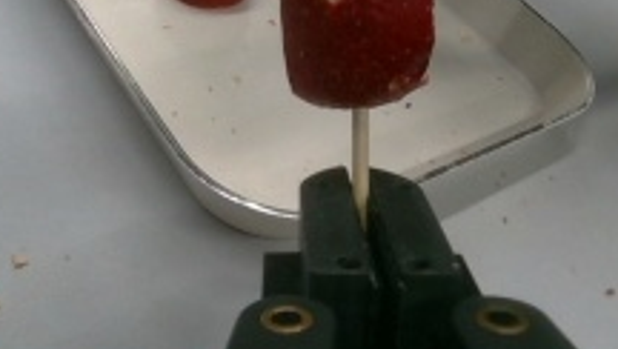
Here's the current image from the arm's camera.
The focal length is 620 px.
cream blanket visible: No.
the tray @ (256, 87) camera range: 0.178 m.
